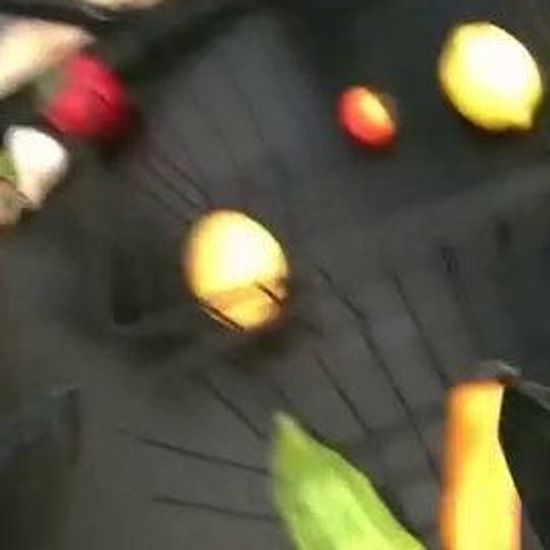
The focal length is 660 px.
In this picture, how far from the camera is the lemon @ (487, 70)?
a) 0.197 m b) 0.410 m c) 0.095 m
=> b)
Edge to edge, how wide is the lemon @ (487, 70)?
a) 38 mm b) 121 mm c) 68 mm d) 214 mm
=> c)
